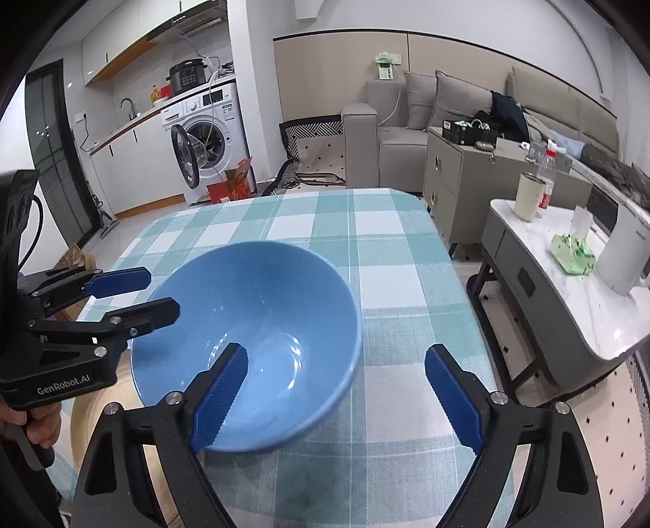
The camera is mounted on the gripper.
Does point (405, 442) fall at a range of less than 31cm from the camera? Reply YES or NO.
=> YES
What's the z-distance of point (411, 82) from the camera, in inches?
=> 49.1in
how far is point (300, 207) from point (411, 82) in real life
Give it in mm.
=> 1554mm
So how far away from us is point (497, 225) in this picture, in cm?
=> 61.6cm
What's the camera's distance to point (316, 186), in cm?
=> 162.8cm
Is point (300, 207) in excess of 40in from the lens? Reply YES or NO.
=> NO
